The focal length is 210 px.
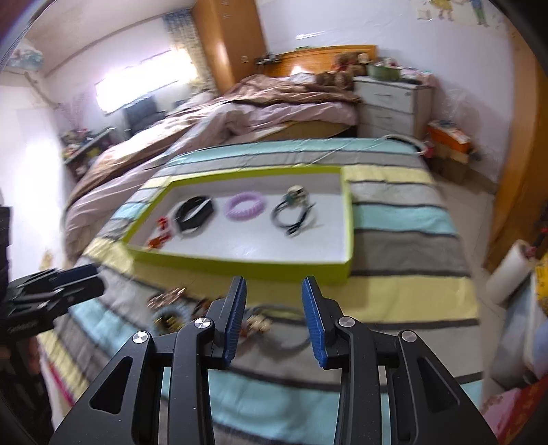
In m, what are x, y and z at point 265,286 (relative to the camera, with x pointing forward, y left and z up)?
(0.188, 0.006, -0.051)

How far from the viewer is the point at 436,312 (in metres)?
0.128

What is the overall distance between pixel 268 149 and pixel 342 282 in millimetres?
322

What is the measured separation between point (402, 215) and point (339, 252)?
0.097m

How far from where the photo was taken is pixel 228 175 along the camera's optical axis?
0.299 meters

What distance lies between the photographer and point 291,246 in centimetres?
21.4

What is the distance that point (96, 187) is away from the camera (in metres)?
0.645

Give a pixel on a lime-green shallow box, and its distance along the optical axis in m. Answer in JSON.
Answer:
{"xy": [239, 265], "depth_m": 0.178}

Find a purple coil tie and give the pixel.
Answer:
(245, 206)

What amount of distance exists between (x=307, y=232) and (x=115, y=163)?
1099 mm

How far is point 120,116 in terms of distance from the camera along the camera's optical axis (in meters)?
1.918

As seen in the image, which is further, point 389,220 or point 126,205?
point 126,205

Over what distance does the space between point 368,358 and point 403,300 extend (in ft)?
0.401

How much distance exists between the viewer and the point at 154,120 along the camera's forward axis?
205.1 cm

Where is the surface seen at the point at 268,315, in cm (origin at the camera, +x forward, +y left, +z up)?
(16.7, 0.3, -7.2)

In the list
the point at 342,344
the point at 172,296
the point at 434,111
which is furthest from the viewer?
the point at 434,111

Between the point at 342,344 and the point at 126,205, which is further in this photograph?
the point at 126,205

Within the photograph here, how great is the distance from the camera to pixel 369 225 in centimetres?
21.3

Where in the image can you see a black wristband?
(194, 214)

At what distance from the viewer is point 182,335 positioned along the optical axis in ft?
0.219

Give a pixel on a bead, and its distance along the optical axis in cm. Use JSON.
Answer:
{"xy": [294, 214], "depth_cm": 24.8}
